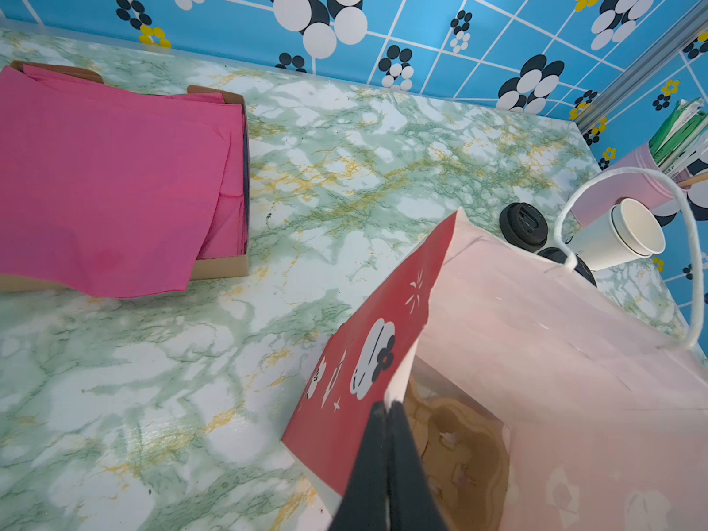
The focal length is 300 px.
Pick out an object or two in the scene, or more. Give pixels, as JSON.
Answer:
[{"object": "cord handle", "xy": [694, 262]}]

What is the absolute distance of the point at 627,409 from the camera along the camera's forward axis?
194 millimetres

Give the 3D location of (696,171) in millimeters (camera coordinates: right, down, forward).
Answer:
(724, -184, 541)

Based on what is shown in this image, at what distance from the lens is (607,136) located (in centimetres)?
69.3

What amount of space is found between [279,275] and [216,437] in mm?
160

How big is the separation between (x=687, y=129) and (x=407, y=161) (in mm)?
478

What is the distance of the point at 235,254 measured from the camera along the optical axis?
0.319 meters

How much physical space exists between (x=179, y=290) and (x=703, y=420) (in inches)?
14.99

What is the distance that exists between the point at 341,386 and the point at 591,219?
627 mm

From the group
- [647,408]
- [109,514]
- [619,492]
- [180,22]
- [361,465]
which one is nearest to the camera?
[361,465]

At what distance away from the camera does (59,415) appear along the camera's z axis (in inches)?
11.18

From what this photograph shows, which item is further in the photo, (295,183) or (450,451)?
(295,183)

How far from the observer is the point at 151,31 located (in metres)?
0.449

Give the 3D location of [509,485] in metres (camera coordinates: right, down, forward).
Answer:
(0.160, 0.211, 0.303)

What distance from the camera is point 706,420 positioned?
6.28 inches

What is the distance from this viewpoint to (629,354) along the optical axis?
15.2 cm

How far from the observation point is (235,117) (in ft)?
1.234

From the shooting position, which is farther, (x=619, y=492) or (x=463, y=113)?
(x=463, y=113)
